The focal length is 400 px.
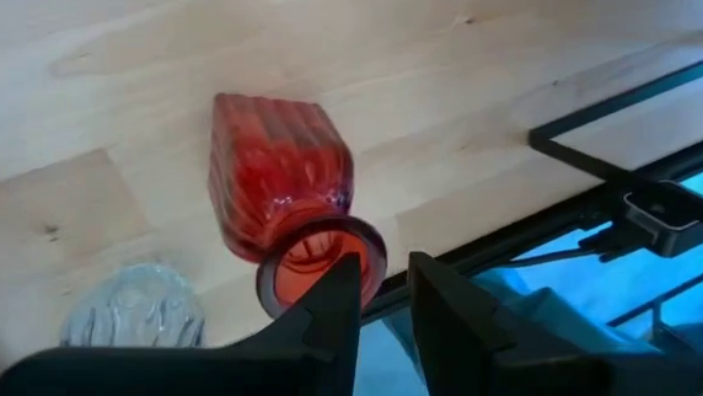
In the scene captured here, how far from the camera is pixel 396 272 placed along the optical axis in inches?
10.49

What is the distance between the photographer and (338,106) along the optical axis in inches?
7.81

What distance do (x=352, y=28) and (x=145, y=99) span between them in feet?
0.32

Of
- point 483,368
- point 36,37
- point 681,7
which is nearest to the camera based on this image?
point 483,368

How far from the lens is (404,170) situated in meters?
0.23

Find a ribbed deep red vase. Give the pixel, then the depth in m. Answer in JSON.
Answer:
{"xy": [275, 175], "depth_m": 0.129}

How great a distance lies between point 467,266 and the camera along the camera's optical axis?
28.0 cm

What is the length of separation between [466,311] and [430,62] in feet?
0.54

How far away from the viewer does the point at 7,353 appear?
0.19 metres

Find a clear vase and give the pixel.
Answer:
[133, 317]

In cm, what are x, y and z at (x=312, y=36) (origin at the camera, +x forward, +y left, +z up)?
(18.0, 1.8, 7.3)

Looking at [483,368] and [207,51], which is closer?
[483,368]

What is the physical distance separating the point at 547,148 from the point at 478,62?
0.08 metres

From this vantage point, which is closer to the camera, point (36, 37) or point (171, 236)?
point (36, 37)

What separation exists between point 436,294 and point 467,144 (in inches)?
6.96

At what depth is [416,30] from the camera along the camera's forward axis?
0.645 ft

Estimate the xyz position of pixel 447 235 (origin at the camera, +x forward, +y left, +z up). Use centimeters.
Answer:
(27.0, -6.5, -2.5)

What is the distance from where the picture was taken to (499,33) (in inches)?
8.43

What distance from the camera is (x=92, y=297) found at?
0.627 ft
